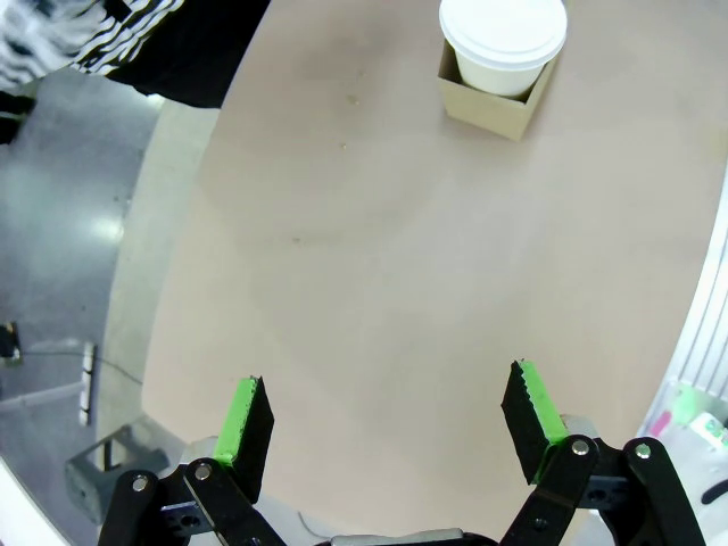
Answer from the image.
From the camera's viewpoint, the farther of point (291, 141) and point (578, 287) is point (291, 141).
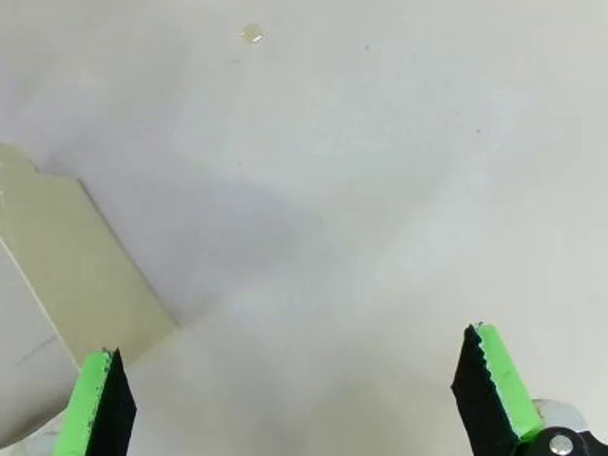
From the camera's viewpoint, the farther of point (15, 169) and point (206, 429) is point (206, 429).
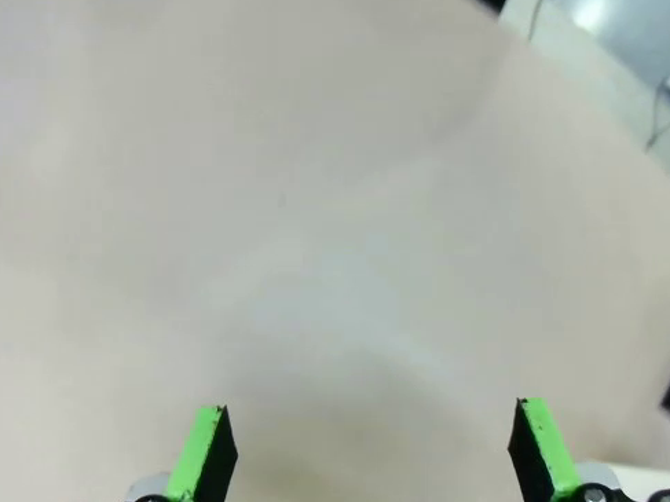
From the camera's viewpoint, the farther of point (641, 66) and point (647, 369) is point (641, 66).
